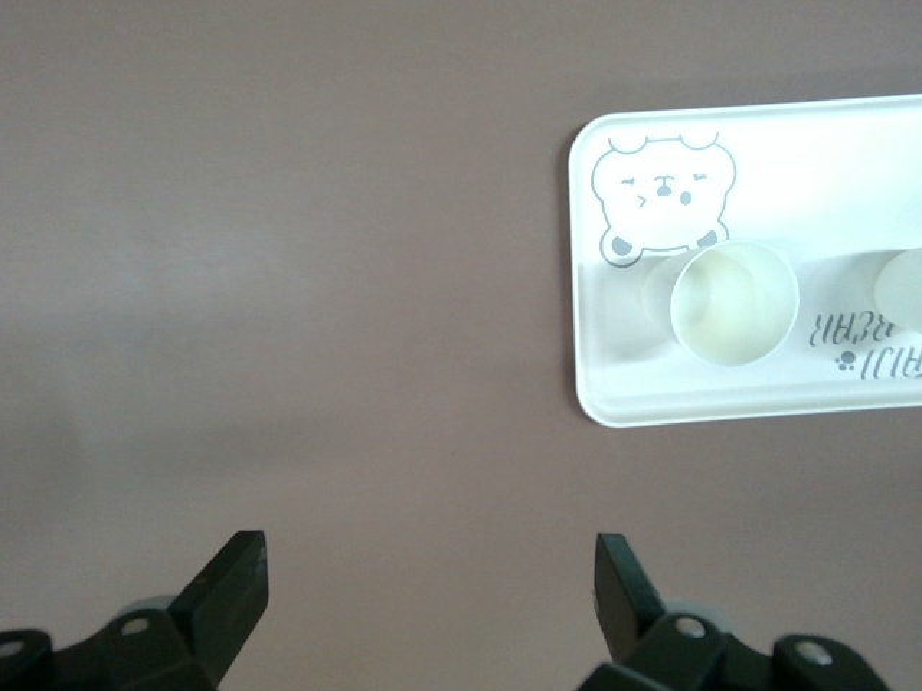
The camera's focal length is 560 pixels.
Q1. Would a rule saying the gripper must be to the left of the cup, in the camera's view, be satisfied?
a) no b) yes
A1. b) yes

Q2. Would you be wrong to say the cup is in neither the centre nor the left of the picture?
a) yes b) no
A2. b) no

